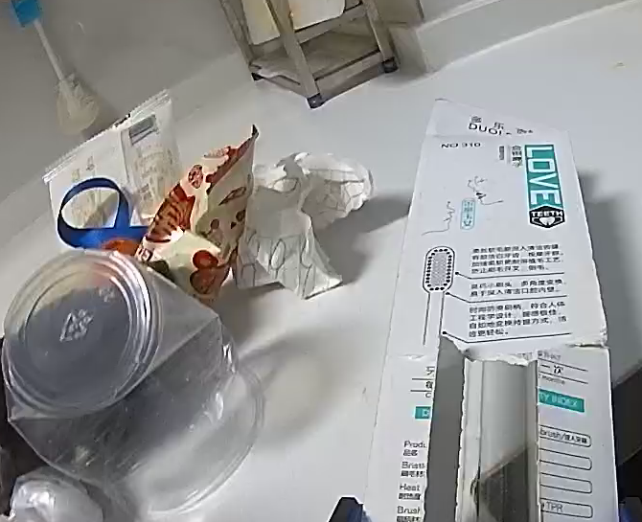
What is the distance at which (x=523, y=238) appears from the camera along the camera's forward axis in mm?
157

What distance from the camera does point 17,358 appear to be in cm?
15.1

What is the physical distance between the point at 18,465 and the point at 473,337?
0.557ft

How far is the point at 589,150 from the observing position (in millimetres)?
271

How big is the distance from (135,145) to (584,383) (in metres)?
0.33

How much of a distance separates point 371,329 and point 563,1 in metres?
0.39

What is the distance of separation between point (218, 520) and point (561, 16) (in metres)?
0.47

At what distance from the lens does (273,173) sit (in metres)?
0.26

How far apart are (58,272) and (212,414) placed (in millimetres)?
75

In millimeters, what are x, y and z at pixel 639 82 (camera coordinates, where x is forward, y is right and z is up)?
(317, 187, 120)

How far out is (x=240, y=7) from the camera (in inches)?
23.91

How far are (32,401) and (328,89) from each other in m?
0.39

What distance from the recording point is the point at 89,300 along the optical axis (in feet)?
0.52

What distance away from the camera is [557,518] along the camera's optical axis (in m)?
0.11

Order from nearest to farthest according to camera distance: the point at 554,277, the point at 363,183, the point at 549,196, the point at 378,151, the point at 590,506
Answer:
1. the point at 590,506
2. the point at 554,277
3. the point at 549,196
4. the point at 363,183
5. the point at 378,151

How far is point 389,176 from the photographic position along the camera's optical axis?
32.5 centimetres

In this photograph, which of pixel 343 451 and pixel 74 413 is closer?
pixel 74 413

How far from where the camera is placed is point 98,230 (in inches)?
13.42

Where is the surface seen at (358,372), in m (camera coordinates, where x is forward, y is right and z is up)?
(0.212, 0.014, -0.040)

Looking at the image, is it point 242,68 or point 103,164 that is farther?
point 242,68

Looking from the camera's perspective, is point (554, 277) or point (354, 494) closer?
point (554, 277)

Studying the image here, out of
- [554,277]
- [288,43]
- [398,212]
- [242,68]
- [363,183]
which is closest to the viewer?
[554,277]

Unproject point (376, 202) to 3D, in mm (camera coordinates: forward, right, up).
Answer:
(307, 28, 30)
